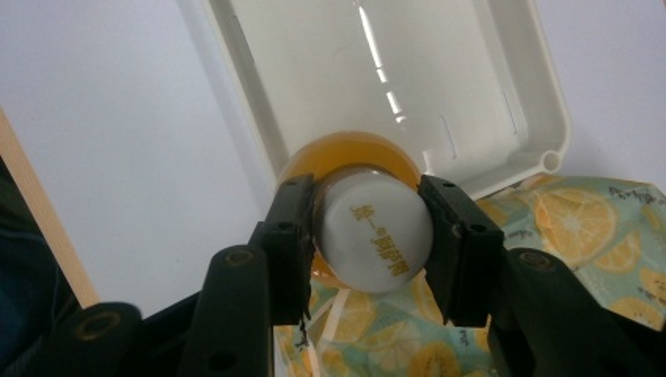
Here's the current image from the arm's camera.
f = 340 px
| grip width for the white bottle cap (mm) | 30 |
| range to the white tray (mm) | 246 |
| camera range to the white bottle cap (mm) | 86 |
